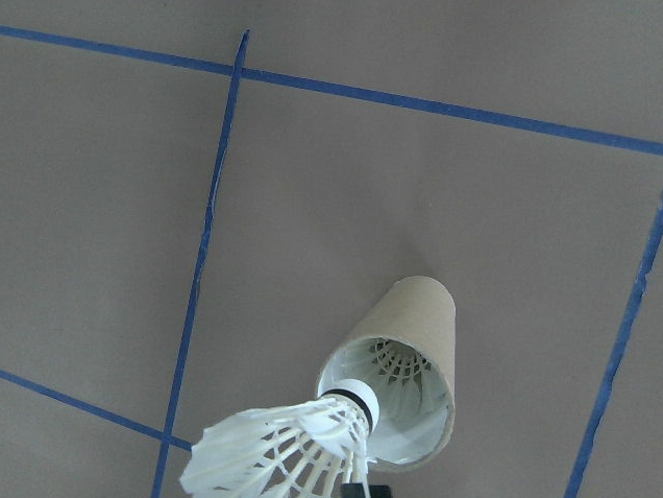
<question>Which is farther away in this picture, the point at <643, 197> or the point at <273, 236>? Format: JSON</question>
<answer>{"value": "point at <273, 236>"}</answer>
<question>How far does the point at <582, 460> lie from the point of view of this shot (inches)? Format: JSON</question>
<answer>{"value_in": 16.7}</answer>
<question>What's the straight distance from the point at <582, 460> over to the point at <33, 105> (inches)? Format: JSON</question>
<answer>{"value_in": 26.0}</answer>
